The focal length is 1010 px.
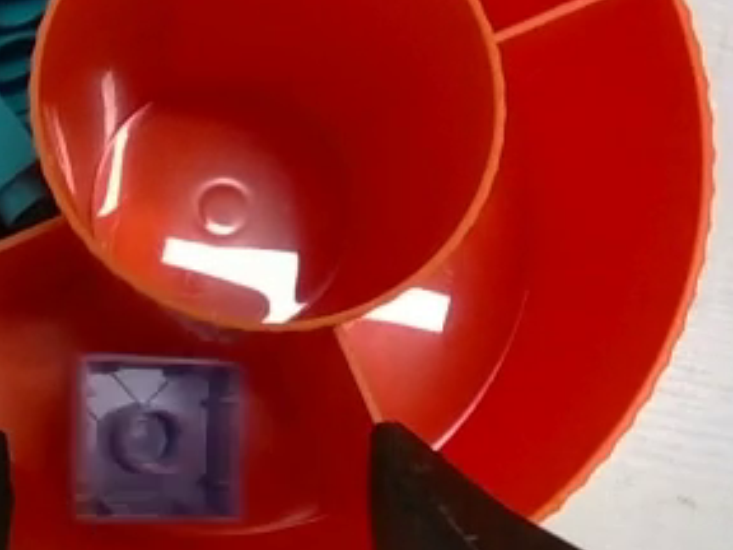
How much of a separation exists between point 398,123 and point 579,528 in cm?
13.1

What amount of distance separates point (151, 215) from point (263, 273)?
0.027 metres

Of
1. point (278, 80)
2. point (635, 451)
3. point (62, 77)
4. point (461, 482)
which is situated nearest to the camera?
point (461, 482)

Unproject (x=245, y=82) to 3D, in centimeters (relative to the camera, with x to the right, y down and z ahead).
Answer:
(-2.4, -3.8, 20.2)

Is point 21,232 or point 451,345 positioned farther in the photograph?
point 451,345

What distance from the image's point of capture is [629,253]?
0.605 ft

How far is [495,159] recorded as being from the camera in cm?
13.6

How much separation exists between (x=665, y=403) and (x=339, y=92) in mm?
130

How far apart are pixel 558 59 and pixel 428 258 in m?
0.075

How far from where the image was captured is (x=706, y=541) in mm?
265

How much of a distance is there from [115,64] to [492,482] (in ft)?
0.321

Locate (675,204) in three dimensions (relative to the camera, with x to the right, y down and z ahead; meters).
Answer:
(0.051, -0.011, 0.176)

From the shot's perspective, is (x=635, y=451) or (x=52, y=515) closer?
(x=52, y=515)

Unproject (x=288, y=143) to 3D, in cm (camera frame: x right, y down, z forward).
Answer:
(-1.7, -2.8, 21.5)

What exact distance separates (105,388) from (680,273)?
10.2 cm

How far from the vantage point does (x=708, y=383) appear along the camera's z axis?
0.885ft

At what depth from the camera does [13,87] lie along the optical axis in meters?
0.163

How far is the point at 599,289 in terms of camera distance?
0.189 metres

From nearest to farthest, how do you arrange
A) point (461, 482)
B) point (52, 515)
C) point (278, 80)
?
point (461, 482) < point (52, 515) < point (278, 80)

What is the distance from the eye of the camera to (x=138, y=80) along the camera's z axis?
193 mm

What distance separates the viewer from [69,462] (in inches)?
7.25

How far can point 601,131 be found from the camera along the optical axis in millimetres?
193

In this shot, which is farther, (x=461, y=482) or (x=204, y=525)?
(x=204, y=525)
